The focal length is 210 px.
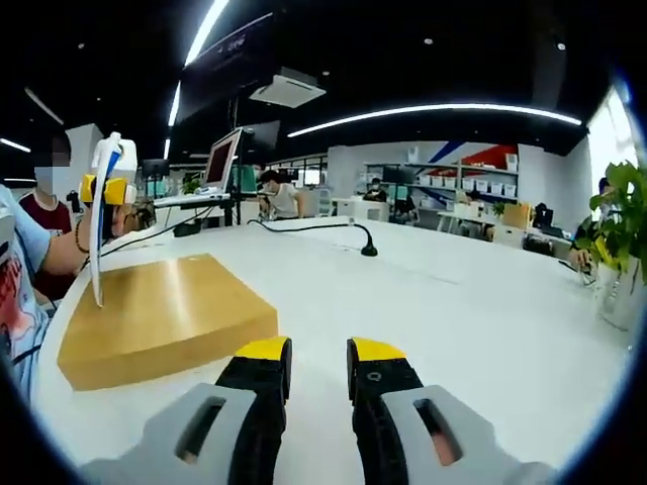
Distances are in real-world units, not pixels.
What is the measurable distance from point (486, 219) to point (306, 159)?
4.965 metres

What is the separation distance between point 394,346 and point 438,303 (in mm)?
115

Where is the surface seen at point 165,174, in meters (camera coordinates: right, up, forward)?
(-2.999, 1.310, 3.168)

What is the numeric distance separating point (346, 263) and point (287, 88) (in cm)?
321.3

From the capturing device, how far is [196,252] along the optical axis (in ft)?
1.368

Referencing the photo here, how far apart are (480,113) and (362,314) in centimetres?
469.1

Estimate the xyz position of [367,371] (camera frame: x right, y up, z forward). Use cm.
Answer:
(1.9, -5.2, 7.4)

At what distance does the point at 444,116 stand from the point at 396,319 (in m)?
4.780

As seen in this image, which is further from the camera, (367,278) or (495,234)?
(495,234)

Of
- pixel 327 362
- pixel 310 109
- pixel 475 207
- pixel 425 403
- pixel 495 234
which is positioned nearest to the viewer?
pixel 425 403

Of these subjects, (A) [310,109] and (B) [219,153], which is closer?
(B) [219,153]

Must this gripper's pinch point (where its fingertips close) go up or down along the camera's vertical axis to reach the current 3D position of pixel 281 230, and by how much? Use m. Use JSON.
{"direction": "up", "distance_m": 0.090}

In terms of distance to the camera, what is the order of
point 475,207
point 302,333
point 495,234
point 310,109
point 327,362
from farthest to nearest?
point 310,109, point 475,207, point 495,234, point 302,333, point 327,362

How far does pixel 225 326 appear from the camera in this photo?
0.486 ft

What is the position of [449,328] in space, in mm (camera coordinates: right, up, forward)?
(139, -94, 186)

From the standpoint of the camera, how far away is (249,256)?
1.354ft

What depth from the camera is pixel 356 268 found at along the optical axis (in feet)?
1.225

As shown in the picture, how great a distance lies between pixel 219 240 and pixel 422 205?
195.27 inches

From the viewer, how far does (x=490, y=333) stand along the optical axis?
0.163m

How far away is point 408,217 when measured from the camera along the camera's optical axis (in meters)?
4.155

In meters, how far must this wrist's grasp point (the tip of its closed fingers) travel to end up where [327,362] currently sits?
0.048

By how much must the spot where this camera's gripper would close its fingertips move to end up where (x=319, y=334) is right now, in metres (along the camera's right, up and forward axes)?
(-0.012, -0.032, 0.060)

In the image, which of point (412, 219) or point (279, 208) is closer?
point (279, 208)

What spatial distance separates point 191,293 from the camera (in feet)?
0.626

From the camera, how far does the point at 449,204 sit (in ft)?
13.639

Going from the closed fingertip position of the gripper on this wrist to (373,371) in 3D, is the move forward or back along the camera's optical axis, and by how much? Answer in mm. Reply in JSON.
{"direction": "back", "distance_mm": 54}

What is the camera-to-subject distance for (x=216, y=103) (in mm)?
633
